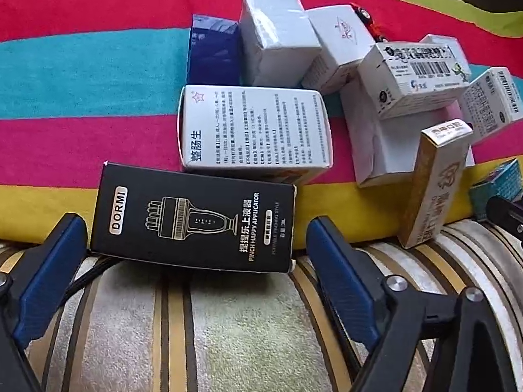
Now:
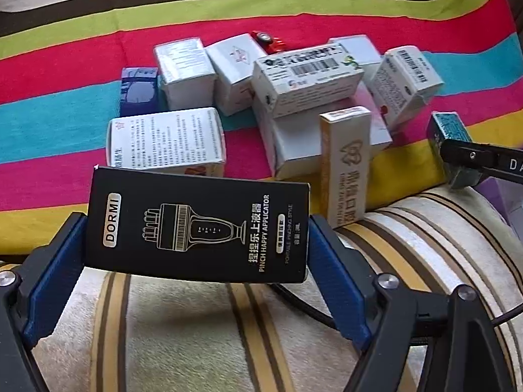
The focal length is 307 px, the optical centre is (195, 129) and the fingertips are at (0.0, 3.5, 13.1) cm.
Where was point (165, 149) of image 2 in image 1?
[261, 141]
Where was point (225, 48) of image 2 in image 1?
[327, 18]
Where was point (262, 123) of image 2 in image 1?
[354, 118]
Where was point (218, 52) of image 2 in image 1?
[319, 21]
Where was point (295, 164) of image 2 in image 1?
[390, 177]
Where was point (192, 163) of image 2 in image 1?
[296, 165]
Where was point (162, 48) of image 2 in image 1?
[254, 1]
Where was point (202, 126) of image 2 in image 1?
[307, 115]
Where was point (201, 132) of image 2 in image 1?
[306, 124]
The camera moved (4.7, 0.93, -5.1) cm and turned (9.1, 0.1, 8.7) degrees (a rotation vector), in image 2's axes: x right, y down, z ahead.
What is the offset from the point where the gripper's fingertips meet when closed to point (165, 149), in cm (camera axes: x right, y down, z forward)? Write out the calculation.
Same point in image 1: (261, 141)
Lens distortion: small
Corrected for the turn = (261, 141) rotated by (-9.1, -0.1, -8.7) degrees = (266, 180)
Shift in x = 266 - 165 = 101 px
Pixels from centre = 266 - 195 = 71 px
Depth = (focal length · move right - pixels from centre · move ahead) / shift = (307 · 4.7 - 71 · (-5.1)) / 101 = (1442.9 - (-362.1)) / 101 = 1805 / 101 = 17.9 cm
Right of the camera = (x - centre x) · depth / focal length = (165 - 195) · 17.9 / 307 = -1.7 cm
Down from the camera = (y - centre y) · depth / focal length = (149 - 129) · 17.9 / 307 = 1.2 cm
From the fingertips = (right, down, depth) - fingertips = (-1.7, 1.2, 17.9) - (0.0, 3.5, 13.1) = (-1.7, -2.3, 4.8) cm
Would closing now pinch that exact spot? no
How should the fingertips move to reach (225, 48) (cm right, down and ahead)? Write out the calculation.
Same point in image 1: (327, 18)
Lens distortion: too large to triangulate
Depth by eye ≈ 21.9 cm
Right of the camera ≈ 2.2 cm
Down from the camera ≈ -6.0 cm
From the fingertips = (right, down, depth) - fingertips = (2.2, -6.0, 21.9) - (0.0, 3.5, 13.1) = (2.2, -9.5, 8.8) cm
Would closing now pinch that exact spot? no
